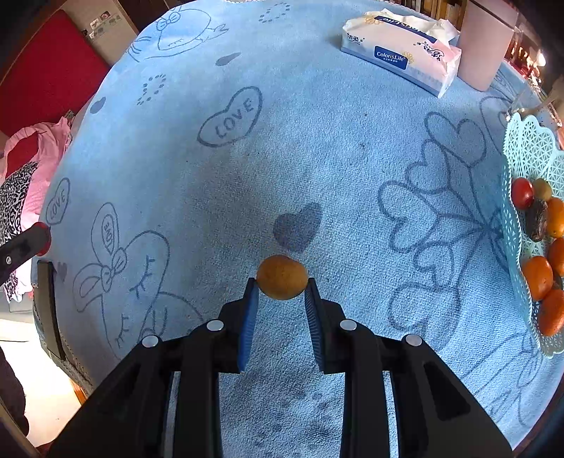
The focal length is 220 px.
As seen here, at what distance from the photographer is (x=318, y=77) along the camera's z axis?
0.177 m

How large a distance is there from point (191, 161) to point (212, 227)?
72 millimetres

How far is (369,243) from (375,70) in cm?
18.6

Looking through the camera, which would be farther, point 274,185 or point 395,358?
point 274,185

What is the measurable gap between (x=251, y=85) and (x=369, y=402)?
0.257 metres

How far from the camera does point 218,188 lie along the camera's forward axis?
169 mm

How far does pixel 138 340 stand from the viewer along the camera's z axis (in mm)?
147

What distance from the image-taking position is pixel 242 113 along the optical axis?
0.605ft

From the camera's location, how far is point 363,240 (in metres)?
0.137

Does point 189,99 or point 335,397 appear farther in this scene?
point 189,99

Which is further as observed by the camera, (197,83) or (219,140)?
(197,83)

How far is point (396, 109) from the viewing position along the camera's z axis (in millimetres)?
152

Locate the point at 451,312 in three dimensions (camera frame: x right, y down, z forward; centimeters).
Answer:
(12.0, 5.7, 10.9)

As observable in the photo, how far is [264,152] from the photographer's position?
169mm

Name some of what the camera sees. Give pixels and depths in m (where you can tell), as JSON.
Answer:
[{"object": "pale turquoise lattice basket", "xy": [525, 148]}, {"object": "small round tan fruit", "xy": [282, 277], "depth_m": 0.104}, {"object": "pink cup", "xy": [488, 43]}, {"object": "tissue pack", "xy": [398, 49]}]

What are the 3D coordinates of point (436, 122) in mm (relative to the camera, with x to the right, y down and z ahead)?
(143, -99, 140)

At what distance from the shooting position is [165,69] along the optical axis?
23.8 centimetres
